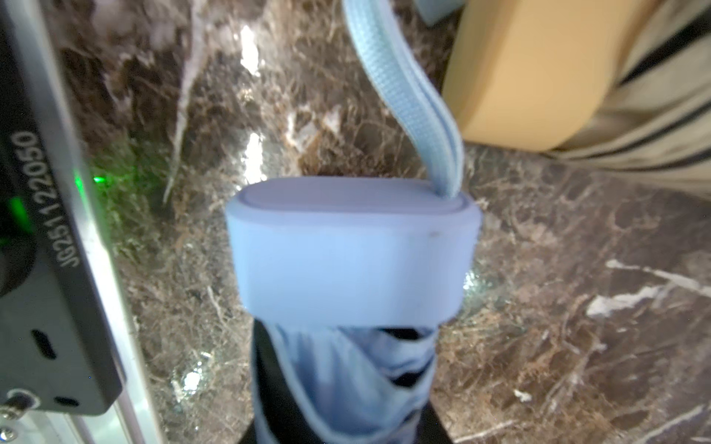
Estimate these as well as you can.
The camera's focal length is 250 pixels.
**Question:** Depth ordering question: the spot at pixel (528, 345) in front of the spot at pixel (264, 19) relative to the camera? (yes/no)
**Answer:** no

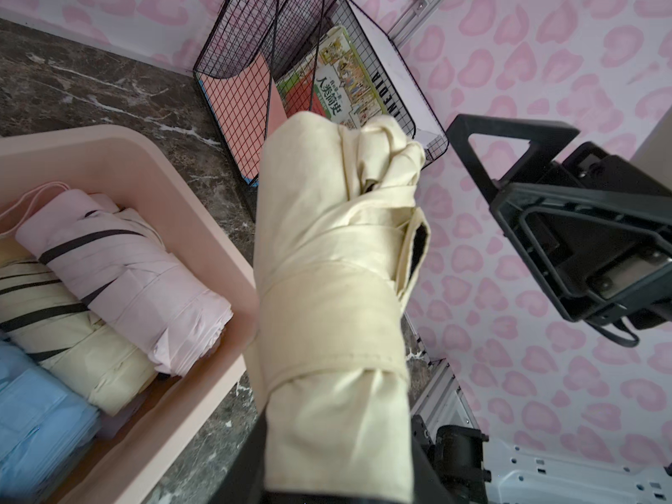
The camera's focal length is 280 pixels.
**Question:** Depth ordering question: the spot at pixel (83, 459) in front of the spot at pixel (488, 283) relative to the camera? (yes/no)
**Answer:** yes

